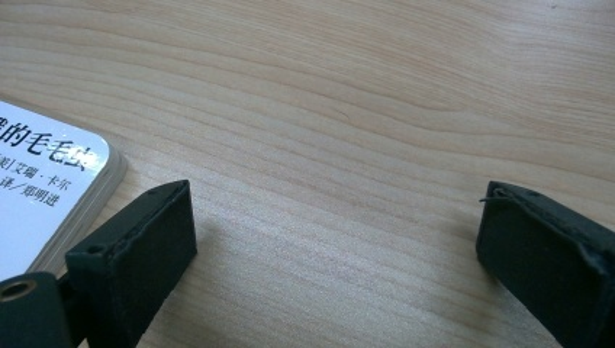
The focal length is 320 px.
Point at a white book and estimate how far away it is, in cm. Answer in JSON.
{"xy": [63, 168], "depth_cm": 9.9}
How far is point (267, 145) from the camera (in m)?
0.115
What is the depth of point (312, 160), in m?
0.113
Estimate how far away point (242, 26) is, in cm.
14.5
